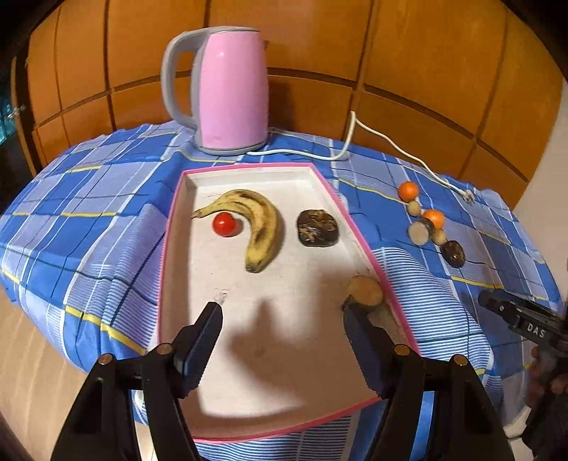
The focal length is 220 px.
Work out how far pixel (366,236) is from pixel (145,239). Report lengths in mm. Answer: Straight line: 242 millimeters.
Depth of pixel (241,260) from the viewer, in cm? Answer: About 21.1 centimeters from the camera.
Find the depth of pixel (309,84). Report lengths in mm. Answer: Maybe 406 millimeters.
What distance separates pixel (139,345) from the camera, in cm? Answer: About 13.5 centimeters.
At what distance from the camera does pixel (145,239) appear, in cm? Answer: Around 19.6 centimeters.
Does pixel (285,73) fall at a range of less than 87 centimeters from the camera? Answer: yes
